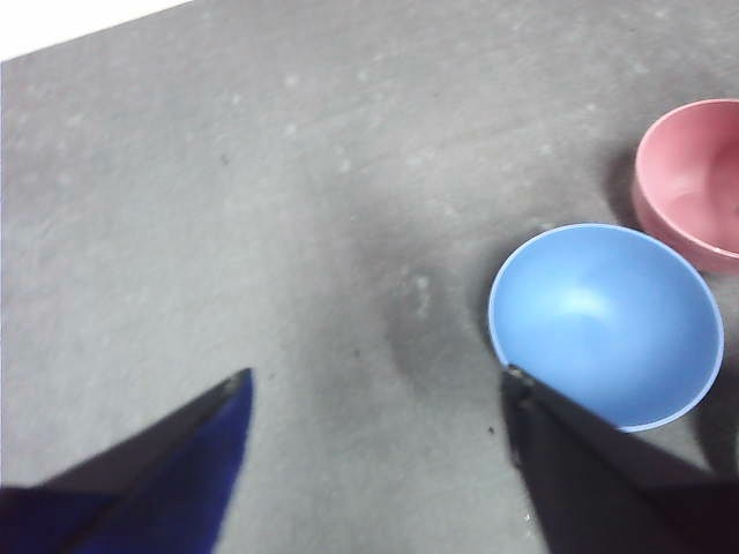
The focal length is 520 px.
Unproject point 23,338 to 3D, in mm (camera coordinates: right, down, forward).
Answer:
(-325, 56, 483)

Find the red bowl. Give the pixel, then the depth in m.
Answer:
(694,179), 0.478 m

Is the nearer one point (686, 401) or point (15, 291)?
point (686, 401)

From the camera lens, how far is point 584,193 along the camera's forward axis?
0.491m

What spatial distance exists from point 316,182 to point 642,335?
32.6 centimetres

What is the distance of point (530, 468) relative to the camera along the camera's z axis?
4.46 inches

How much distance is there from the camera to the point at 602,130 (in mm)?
523

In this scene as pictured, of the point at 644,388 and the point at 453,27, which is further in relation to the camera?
the point at 453,27

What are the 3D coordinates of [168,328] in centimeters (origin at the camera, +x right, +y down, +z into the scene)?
(-18.9, 4.5, 47.2)

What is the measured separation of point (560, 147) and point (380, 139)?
7.14 inches

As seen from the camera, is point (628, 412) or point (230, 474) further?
point (628, 412)

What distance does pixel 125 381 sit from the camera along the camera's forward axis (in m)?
0.453

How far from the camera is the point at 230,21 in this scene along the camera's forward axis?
671mm

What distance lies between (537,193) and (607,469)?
443 millimetres

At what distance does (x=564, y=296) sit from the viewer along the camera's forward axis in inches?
16.83

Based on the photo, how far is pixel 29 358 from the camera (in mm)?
473

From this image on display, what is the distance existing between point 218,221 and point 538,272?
1.019 feet

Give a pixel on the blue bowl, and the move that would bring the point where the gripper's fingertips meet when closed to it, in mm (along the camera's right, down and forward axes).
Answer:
(607, 323), offset (182, 9, 284)

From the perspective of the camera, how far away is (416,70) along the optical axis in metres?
0.591
